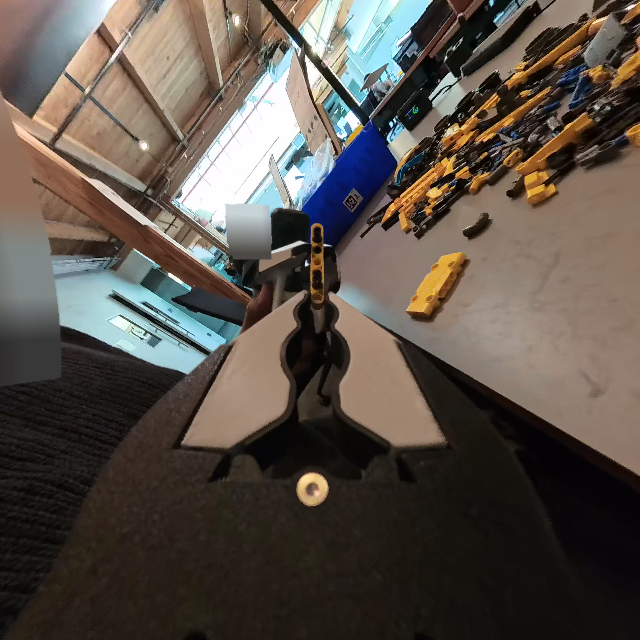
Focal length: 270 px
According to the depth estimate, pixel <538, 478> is 10 centimetres from the camera.
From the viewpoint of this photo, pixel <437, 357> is 17 centimetres away.
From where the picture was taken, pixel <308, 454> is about 19 centimetres away.
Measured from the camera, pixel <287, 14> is 488 centimetres away.
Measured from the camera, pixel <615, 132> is 16 centimetres away.
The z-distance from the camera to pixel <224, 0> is 383 centimetres.
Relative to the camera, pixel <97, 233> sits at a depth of 456 centimetres.
